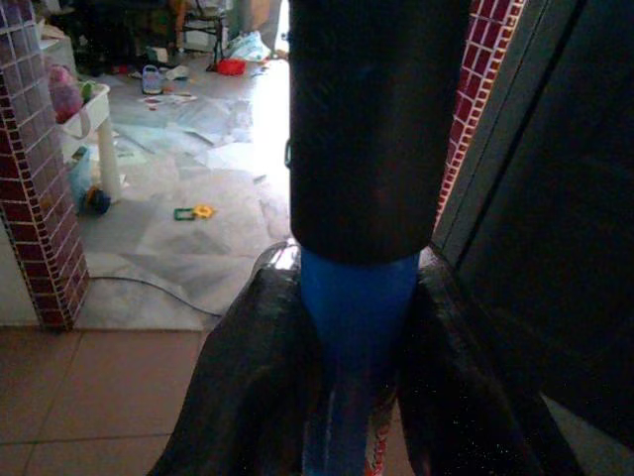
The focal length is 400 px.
1. In this picture, how far from the camera is the blue shaft located at 357,337? No need to be exact.
0.07 m.
2. Depth estimate for the surface at 614,443, please. No need to be exact.
0.97 m.
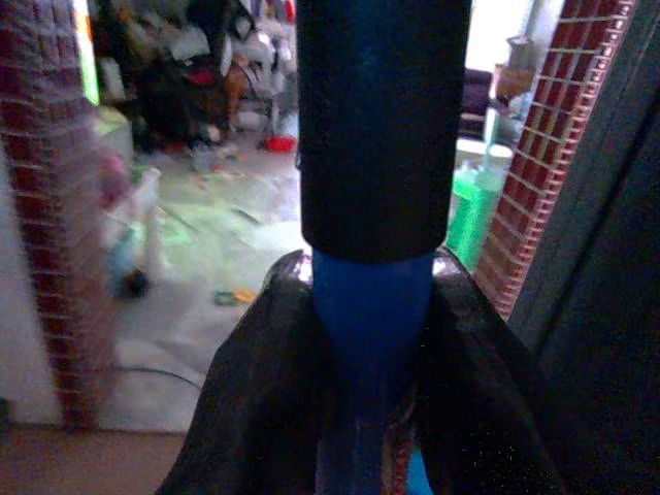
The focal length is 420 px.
3. In this picture, how far from the camera is the smooth blue broom pole located at 370,308? No need to be exact.
0.06 m.
4. Depth estimate for the surface at 66,179, please. No need to be exact.
0.75 m.
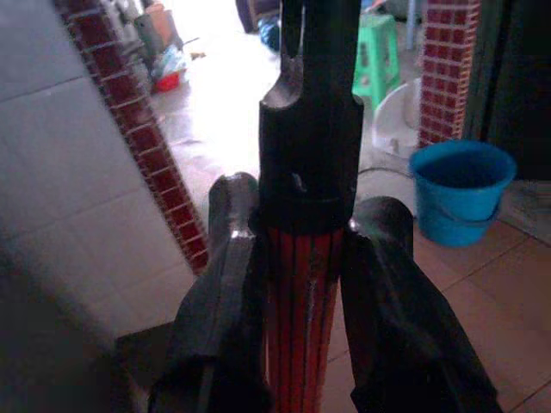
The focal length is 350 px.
5. In this picture, how far from the camera is the red dustpan handle located at 301,292? No need to be exact.
0.09 m.
6. Depth estimate for the surface at 40,45, please. No need to be exact.
0.56 m.
